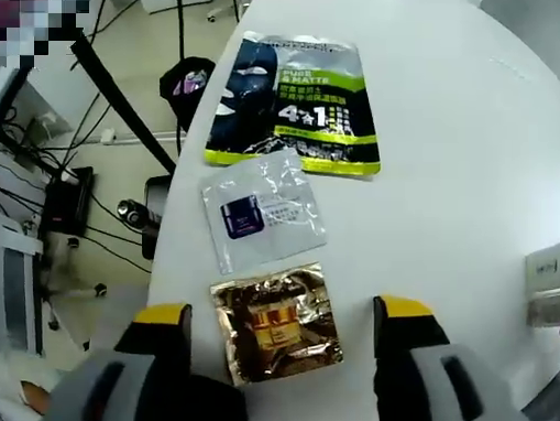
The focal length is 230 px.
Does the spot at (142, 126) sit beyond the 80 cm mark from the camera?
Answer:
No.
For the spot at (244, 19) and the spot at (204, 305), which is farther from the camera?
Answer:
The spot at (244, 19).
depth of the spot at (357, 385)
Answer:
11 cm.
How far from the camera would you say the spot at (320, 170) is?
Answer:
15 cm.
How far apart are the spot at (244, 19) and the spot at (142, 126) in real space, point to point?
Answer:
39 cm.
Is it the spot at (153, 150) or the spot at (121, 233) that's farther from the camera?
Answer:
The spot at (121, 233).
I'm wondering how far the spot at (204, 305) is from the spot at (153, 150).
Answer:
57 cm.
